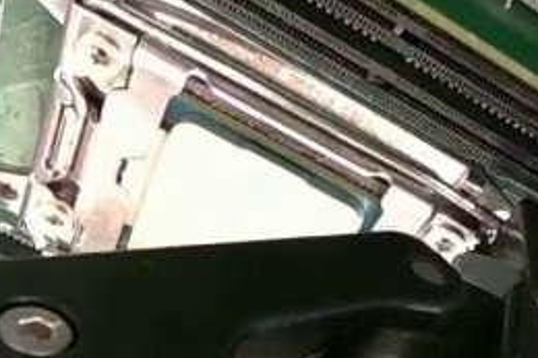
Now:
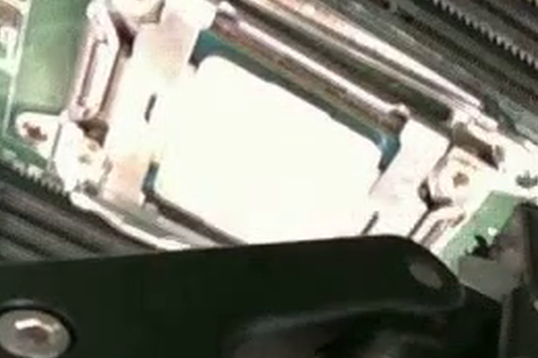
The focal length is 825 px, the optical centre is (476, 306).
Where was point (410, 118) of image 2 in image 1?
[392, 184]
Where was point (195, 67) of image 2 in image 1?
[167, 132]
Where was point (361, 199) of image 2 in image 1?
hidden
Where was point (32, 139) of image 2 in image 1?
[1, 197]
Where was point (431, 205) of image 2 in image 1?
hidden
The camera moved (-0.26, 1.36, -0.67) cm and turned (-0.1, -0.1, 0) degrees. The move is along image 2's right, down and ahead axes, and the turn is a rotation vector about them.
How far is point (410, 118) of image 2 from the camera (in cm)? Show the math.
In image 1: (392, 184)
Lens distortion: small
Corrected for the turn = (392, 184) rotated by (0.1, 0.1, 0) degrees = (393, 183)
Shift in y = 183 - 118 = 65 px
Pixels from centre = 183 - 306 = -123 px
Depth = (focal length · move down - pixels from centre · move ahead) / shift = (825 · 1.36 - (-123) · (-0.67)) / 65 = (1122 - 82.41) / 65 = 1039.59 / 65 = 16.0 cm
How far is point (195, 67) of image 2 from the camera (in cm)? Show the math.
In image 1: (167, 132)
Lens distortion: small
Corrected for the turn = (167, 132) rotated by (0.1, 0.1, 0) degrees = (169, 131)
Shift in y = 131 - 67 = 64 px
Pixels from centre = 131 - 306 = -175 px
Depth = (focal length · move down - pixels from centre · move ahead) / shift = (825 · 1.36 - (-175) · (-0.67)) / 64 = (1122 - 117.25) / 64 = 1004.75 / 64 = 15.7 cm
